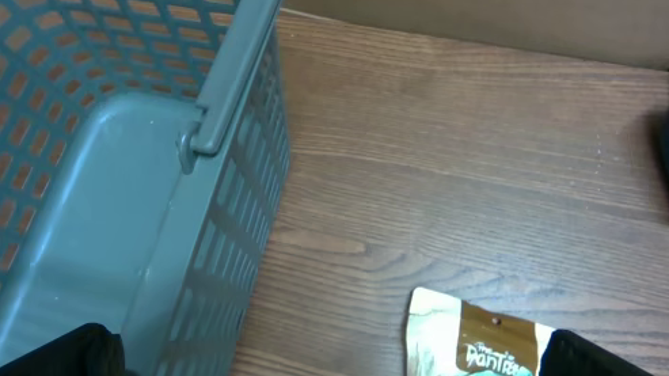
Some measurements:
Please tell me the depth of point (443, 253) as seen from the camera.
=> Looks like 17 inches.
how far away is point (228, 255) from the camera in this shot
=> It's roughly 11 inches from the lens.
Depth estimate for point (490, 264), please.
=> 17 inches, roughly.
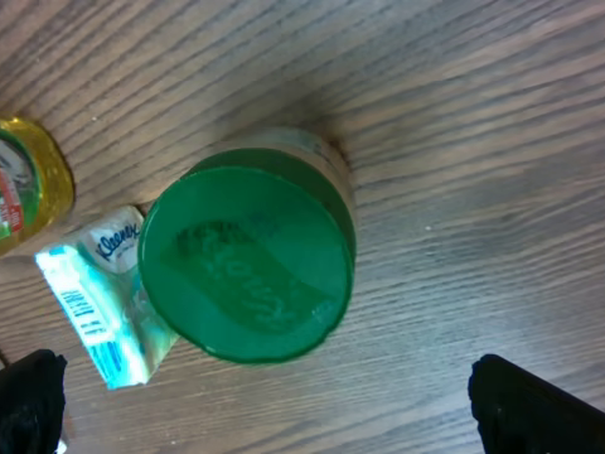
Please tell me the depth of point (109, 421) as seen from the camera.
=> Looks like 10 inches.
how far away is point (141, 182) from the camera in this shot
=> It's roughly 8 inches from the lens.
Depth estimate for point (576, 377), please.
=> 8 inches, roughly.
